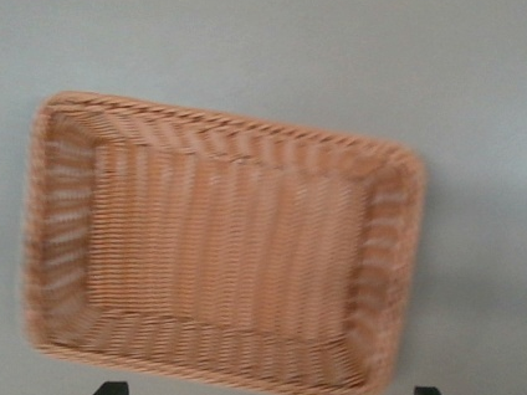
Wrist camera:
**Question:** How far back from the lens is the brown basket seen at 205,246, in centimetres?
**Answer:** 48.8 centimetres.

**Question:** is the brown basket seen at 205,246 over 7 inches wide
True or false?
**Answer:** True.

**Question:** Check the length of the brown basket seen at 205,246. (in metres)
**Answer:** 0.345 metres.

